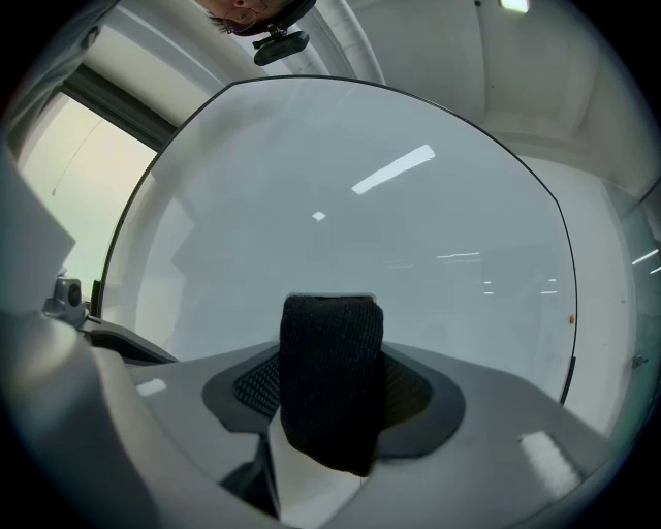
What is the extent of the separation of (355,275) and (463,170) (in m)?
0.26

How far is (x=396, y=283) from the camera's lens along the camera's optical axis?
142 millimetres

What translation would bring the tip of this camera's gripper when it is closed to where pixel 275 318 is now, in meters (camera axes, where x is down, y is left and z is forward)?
(-0.003, 0.043, 0.022)

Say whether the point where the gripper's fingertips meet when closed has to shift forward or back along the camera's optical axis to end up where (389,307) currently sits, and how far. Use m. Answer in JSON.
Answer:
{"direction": "forward", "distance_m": 0.030}

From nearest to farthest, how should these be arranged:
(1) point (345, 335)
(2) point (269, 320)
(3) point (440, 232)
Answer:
(1) point (345, 335), (2) point (269, 320), (3) point (440, 232)

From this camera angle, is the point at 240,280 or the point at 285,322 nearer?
the point at 285,322

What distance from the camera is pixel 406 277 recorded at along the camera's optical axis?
14.4cm

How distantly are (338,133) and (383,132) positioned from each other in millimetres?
73

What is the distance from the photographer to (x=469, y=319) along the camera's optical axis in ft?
0.45

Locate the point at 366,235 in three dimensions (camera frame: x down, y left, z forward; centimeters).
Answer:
(-2.7, -3.4, 15.2)

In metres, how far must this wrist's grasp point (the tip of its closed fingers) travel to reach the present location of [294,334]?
0.03

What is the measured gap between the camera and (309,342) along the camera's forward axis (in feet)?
0.26

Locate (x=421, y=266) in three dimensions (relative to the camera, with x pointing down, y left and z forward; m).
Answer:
(0.004, -0.093, 0.148)

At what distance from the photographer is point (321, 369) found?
0.07 m

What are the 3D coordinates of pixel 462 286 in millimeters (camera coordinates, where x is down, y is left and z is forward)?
(28, -148, 146)

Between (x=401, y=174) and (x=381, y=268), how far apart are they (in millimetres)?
129

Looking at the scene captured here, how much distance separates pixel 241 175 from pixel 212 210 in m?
0.06

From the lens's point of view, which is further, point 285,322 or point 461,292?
point 461,292

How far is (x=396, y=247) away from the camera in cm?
15.1

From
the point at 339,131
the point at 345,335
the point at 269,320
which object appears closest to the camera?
the point at 345,335

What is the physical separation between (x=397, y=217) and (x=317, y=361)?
154 millimetres

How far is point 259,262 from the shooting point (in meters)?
0.14

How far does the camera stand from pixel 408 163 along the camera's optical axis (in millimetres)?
181

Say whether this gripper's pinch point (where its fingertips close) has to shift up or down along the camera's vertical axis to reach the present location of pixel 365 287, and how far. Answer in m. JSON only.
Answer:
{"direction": "up", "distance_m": 0.030}

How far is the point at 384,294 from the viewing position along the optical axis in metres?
0.14

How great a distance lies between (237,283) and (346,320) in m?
0.11

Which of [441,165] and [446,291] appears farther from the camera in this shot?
[441,165]
